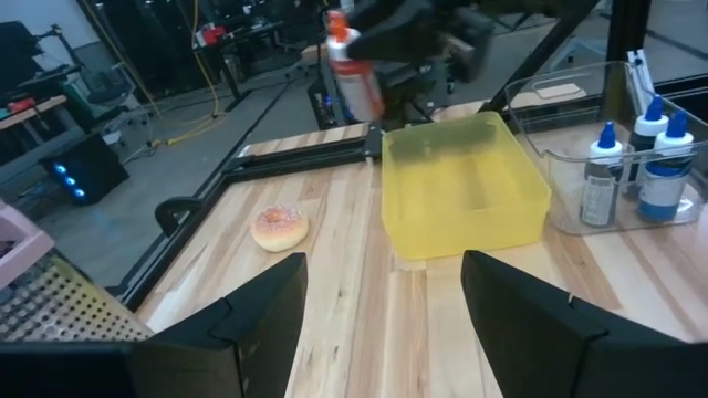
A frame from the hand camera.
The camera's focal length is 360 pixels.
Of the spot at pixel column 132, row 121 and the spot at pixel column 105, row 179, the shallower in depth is the spot at pixel column 105, row 179.
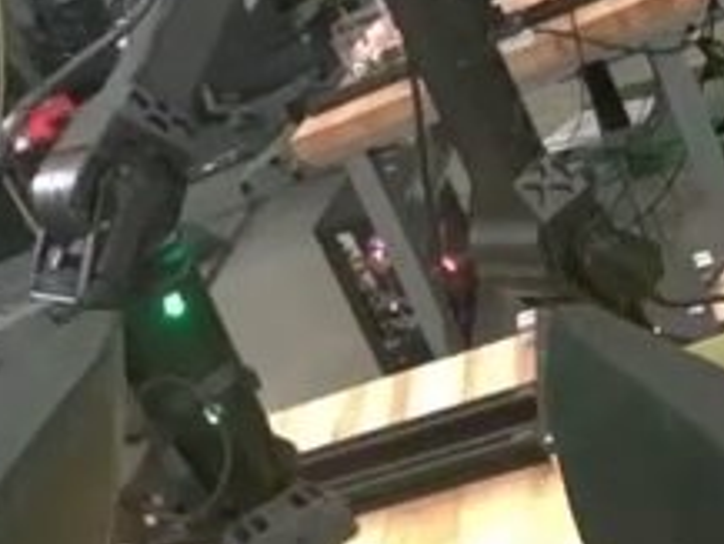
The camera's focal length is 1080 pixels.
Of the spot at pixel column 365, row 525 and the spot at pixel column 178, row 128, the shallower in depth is the spot at pixel column 178, row 128.
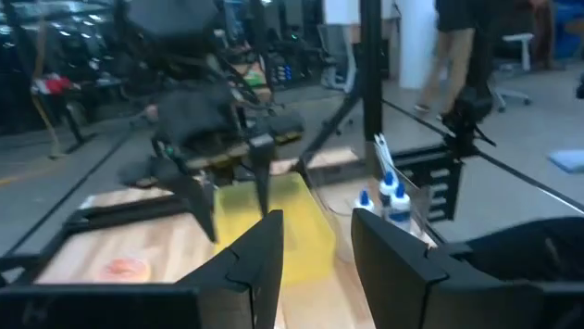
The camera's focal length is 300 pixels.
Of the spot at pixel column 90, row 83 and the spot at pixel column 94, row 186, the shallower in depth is the spot at pixel column 94, row 186.
